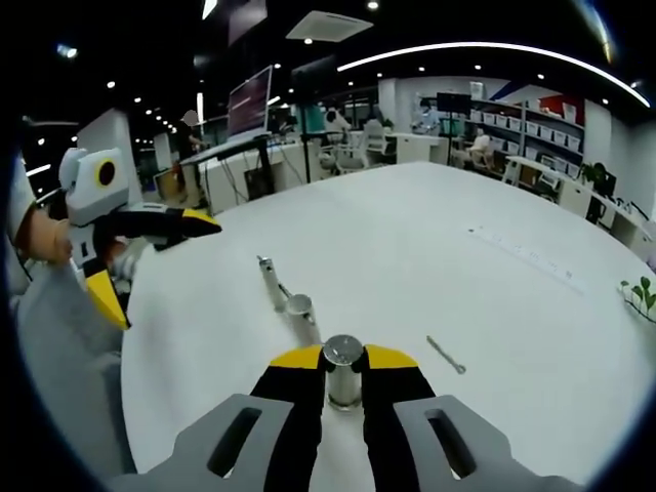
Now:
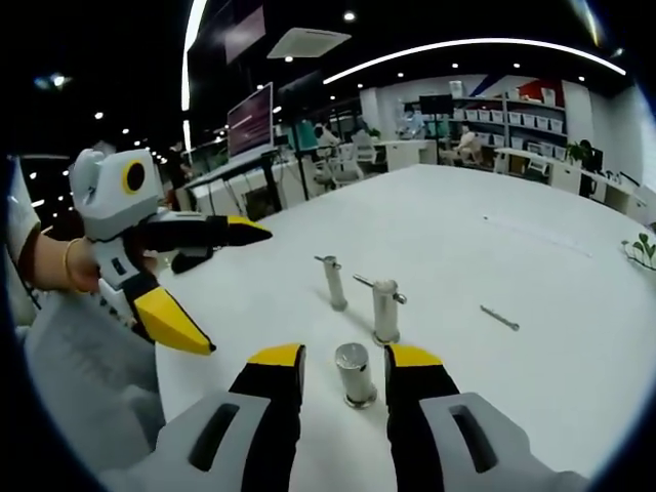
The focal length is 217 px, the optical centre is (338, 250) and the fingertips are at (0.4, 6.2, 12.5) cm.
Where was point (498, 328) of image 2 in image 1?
[441, 367]
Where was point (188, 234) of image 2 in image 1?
[149, 224]
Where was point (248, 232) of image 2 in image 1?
[200, 225]
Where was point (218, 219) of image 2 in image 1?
[176, 212]
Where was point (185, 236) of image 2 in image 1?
[147, 225]
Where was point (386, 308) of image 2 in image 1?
[304, 323]
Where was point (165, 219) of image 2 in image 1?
[132, 210]
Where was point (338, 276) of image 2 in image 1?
[274, 279]
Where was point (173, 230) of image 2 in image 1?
[138, 219]
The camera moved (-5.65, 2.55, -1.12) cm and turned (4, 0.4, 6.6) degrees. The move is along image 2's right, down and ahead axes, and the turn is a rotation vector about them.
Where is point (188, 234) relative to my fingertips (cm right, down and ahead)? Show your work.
In image 1: (149, 224)
Lens distortion: too large to triangulate
Estimated depth ≈ 16.9 cm
Right of the camera ≈ -14.3 cm
Down from the camera ≈ -1.5 cm
Offset = (right, down, depth) - fingertips = (-14.3, -1.5, 16.9) - (0.4, 6.2, 12.5) = (-14.7, -7.7, 4.4) cm
Is that point where the fingertips would close? no
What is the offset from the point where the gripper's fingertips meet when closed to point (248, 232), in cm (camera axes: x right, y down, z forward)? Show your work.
In image 1: (200, 225)
Lens distortion: too large to triangulate
Estimated depth ≈ 19.6 cm
Right of the camera ≈ -8.7 cm
Down from the camera ≈ -1.8 cm
Offset = (right, down, depth) - fingertips = (-8.7, -1.8, 19.6) - (0.4, 6.2, 12.5) = (-9.1, -8.0, 7.1) cm
Is that point where the fingertips would close? no
